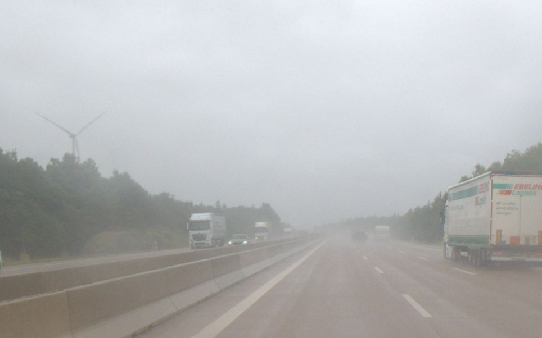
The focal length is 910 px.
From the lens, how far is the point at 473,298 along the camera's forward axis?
36.4 meters

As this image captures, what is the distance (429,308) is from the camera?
58.4 ft

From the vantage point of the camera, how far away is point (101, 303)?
11745 millimetres

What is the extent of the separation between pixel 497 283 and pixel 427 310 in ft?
65.9

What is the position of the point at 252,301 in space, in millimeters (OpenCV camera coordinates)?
(-386, 2704, 19420)

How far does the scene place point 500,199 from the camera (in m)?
36.5

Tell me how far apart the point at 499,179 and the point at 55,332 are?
1147 inches

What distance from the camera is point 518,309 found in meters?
36.2

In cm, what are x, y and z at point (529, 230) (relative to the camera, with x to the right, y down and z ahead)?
(1061, 238, 3644)

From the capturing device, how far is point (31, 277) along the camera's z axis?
1629 centimetres

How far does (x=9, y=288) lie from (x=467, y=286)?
25129 millimetres

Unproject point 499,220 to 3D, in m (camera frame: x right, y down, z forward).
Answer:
(9.33, 2.01, 36.39)

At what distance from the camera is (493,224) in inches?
1438

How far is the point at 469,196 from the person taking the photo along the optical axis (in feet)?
121

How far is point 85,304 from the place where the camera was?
433 inches

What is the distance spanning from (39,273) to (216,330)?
4.10m

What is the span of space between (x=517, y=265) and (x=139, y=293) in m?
25.7
